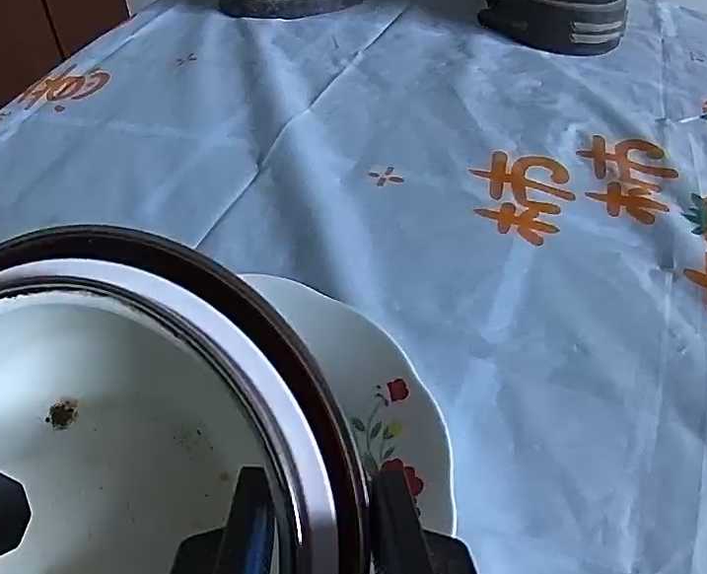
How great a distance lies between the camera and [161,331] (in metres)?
0.12

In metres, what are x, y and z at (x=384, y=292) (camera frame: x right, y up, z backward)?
(0.015, -0.003, -0.288)

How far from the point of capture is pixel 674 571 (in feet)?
0.61

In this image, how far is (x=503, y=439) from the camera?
0.23 m

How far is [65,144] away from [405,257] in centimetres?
27.7

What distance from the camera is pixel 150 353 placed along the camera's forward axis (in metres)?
0.13

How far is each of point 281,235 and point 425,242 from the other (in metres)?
0.08

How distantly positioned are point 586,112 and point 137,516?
0.38 metres

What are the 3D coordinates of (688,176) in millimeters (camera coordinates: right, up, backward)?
(217, 74, -346)

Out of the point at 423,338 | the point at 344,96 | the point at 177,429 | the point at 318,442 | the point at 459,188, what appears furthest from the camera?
the point at 344,96

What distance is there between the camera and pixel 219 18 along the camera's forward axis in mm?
551

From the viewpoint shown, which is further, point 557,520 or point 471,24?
point 471,24

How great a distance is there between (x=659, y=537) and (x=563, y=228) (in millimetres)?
172

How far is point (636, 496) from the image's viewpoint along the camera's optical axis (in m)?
0.21

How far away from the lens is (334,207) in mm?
331

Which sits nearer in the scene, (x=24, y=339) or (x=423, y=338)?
(x=24, y=339)

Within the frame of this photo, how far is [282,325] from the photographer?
0.12 meters
